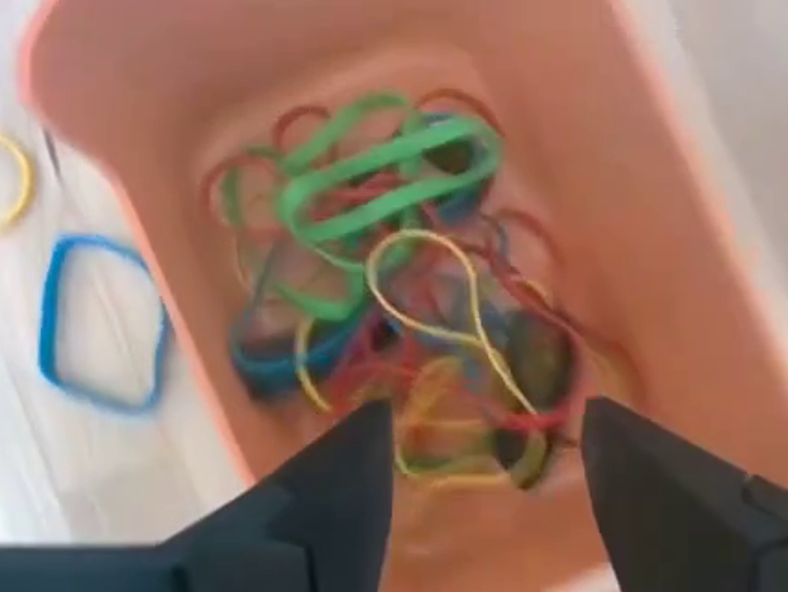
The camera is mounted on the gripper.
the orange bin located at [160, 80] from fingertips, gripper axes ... Left by 8.9 centimeters, up by 6.3 centimeters and forward by 9.9 centimeters.
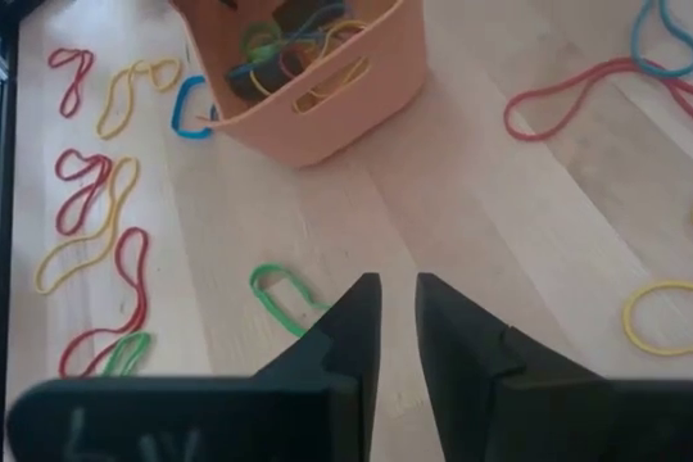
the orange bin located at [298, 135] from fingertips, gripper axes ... Left by 4.6 centimeters, up by 2.2 centimeters and forward by 14.7 centimeters.
